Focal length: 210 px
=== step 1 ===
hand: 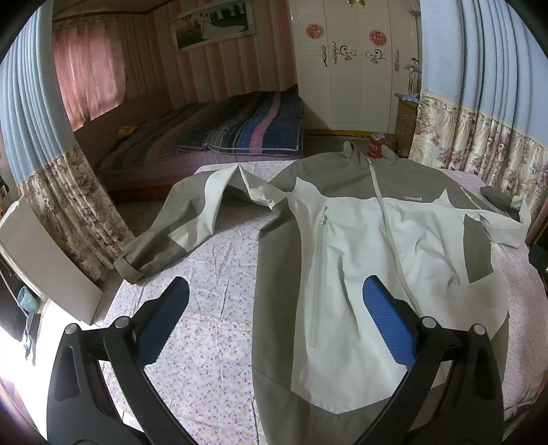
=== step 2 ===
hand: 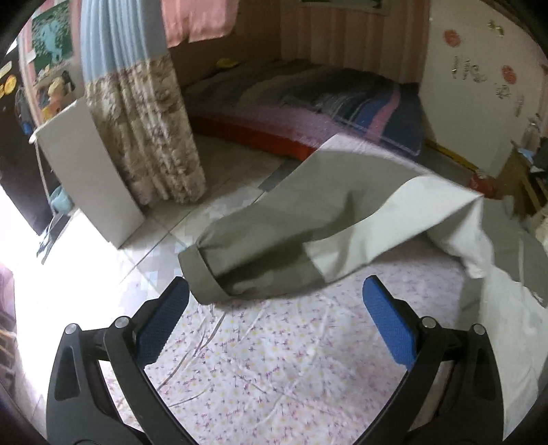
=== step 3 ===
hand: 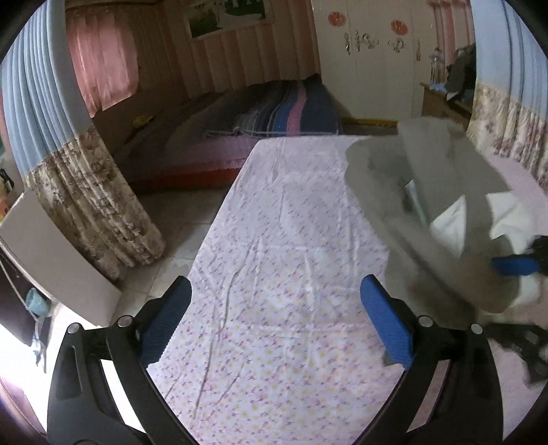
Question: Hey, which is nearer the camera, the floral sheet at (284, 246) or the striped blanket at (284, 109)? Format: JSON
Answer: {"answer": "floral sheet"}

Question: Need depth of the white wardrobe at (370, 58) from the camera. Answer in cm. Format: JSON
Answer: {"answer_cm": 173.7}

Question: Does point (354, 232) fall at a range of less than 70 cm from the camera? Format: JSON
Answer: {"answer": true}

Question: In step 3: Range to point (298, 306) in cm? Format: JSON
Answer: {"answer_cm": 23.1}

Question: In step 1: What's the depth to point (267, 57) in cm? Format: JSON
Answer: {"answer_cm": 240.3}

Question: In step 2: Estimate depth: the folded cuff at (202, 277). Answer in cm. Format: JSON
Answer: {"answer_cm": 19.9}

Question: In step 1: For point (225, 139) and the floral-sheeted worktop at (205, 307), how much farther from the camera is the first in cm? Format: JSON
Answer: {"answer_cm": 109.6}

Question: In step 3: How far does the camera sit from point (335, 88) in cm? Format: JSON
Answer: {"answer_cm": 212.9}

